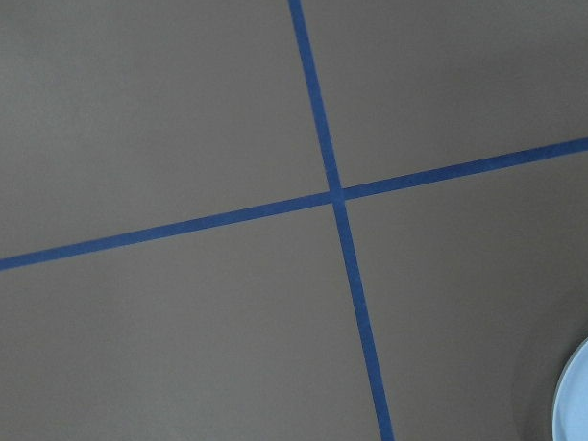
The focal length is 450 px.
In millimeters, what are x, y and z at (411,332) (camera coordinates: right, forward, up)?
(92, 351, -88)

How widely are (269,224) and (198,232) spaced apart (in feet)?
0.197

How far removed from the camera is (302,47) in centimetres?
36.4

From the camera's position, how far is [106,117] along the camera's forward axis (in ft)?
1.246

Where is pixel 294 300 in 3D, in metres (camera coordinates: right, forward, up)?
(0.000, 0.361, -0.065)

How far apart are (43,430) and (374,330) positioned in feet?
0.976

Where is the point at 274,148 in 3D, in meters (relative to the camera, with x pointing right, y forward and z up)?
(-0.016, 0.365, 0.059)

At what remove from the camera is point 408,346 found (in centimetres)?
35.1

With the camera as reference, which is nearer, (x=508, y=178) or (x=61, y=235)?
(x=508, y=178)

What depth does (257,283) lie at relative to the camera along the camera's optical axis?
1.196 feet

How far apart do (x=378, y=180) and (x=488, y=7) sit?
15.9cm

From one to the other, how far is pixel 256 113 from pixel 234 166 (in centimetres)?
4.7

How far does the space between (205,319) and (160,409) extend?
0.085 meters

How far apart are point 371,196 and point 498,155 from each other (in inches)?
4.01

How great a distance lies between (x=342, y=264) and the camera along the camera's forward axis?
357 mm

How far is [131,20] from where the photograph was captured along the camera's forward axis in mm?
379

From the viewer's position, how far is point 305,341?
36.0 cm

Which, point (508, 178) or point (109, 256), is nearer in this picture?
point (508, 178)

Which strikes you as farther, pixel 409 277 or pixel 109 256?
pixel 109 256

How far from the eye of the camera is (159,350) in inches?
14.67

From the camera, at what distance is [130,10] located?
379 millimetres
